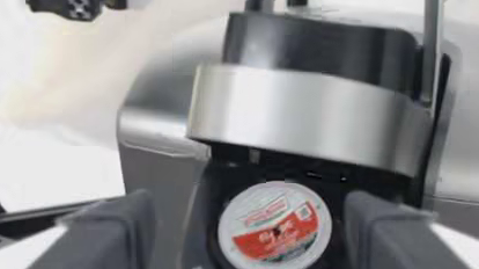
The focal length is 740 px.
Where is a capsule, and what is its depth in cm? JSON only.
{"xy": [272, 227], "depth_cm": 30.4}
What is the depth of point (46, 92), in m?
0.989
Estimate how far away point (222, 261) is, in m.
0.307
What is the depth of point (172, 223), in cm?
42.6
